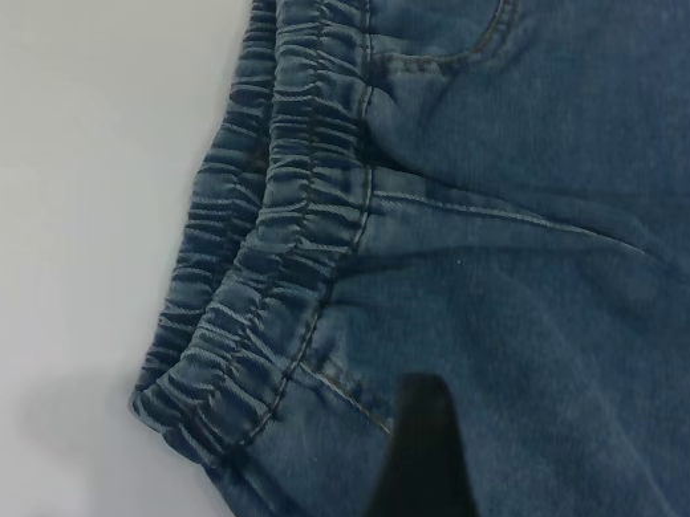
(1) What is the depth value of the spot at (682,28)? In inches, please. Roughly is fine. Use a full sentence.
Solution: The distance from the camera to the spot at (682,28) is 16in.
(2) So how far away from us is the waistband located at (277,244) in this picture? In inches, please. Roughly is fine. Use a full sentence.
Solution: The z-distance from the camera to the waistband located at (277,244) is 13in.
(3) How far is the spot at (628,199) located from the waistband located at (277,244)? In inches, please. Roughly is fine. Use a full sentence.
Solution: Taking depth into account, the spot at (628,199) and the waistband located at (277,244) are 7in apart.
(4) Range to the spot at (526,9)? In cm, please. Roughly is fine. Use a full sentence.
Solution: From the lens, the spot at (526,9) is about 39cm away.
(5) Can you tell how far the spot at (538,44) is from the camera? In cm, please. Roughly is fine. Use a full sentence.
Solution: From the lens, the spot at (538,44) is about 39cm away.
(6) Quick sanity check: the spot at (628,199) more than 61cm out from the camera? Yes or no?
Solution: no
